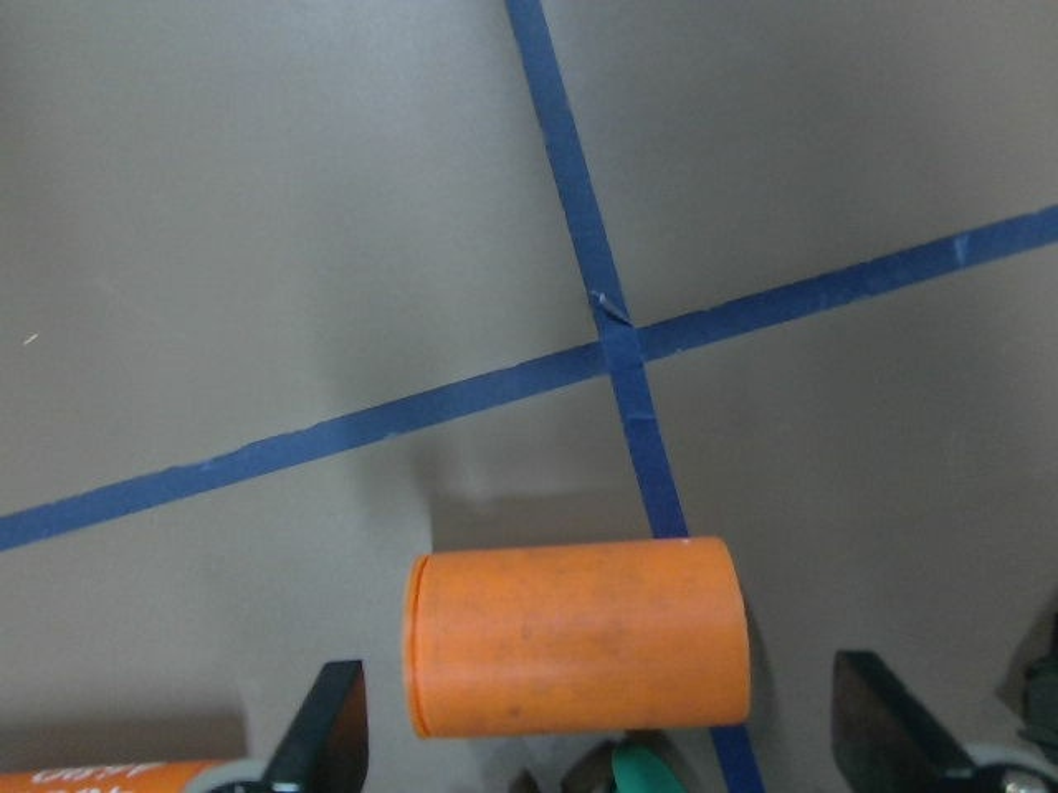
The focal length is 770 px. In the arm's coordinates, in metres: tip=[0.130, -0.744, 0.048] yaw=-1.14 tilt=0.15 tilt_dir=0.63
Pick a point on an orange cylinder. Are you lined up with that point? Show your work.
Orange cylinder: at (577, 636)
Going straight down, the gripper lands at: (589, 646)
Offset right in the picture ≈ -0.003 m
Offset up in the picture ≈ 0.001 m
Picture right, in the arm's axes = (cos(yaw), sin(yaw)) = (cos(-1.14), sin(-1.14)) = (0.418, -0.909)
Picture up, in the arm's axes = (-sin(yaw), cos(yaw)) = (0.909, 0.418)
Move = offset right × picture right + offset up × picture up = -0.003 × (0.418, -0.909) + 0.001 × (0.909, 0.418) = (0.000, 0.003) m
New position = tip + move = (0.130, -0.744) + (0.000, 0.003) = (0.130, -0.741) m
Distance to move = √(0.000² + 0.003²) = 0.003 m
Lined up (within 0.02 m)? 0.003 < 0.02, so yes
